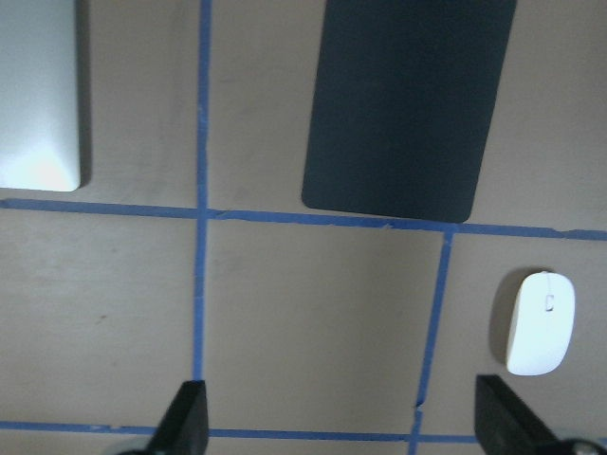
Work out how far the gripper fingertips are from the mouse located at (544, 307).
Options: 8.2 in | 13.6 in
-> 13.6 in
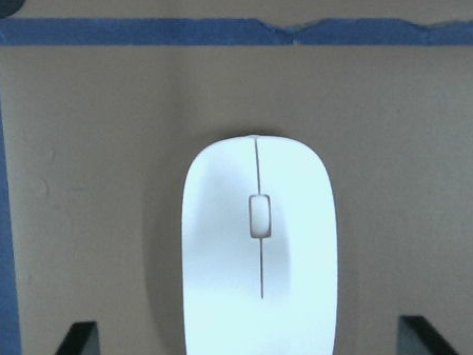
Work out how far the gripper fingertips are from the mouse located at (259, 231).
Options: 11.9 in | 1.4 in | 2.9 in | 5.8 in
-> 1.4 in
